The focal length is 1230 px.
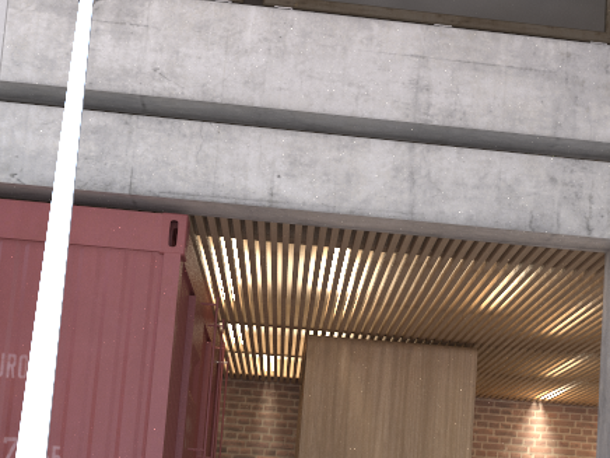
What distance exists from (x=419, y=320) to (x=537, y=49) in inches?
127

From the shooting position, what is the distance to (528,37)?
7.09 metres

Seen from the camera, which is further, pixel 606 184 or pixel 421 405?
pixel 421 405

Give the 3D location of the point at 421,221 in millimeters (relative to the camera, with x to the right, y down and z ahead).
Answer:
(647, -38, 6828)

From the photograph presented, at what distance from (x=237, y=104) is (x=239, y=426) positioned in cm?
796

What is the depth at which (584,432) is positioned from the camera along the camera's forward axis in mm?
14386

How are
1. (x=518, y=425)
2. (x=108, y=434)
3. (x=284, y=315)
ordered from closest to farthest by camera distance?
(x=108, y=434) → (x=284, y=315) → (x=518, y=425)

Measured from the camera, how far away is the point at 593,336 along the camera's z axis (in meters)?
9.92

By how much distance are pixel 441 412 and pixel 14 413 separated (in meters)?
4.72

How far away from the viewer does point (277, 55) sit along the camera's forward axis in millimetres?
7025

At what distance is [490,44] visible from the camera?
707 centimetres

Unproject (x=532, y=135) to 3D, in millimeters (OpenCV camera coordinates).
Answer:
(1286, -530, 6960)

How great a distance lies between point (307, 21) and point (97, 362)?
2.21m

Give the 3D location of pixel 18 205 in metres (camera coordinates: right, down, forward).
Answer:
(-1.53, -0.11, 6.89)

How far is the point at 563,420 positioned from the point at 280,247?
6875 millimetres

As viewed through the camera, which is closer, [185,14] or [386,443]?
[185,14]

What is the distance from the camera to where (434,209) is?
22.4ft

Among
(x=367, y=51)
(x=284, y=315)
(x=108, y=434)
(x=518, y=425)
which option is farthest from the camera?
(x=518, y=425)

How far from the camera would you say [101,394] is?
667 cm

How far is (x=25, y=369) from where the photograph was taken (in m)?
6.69

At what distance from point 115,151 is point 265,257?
4.93 ft

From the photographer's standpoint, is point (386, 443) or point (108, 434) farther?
point (386, 443)

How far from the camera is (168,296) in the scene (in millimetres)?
6782
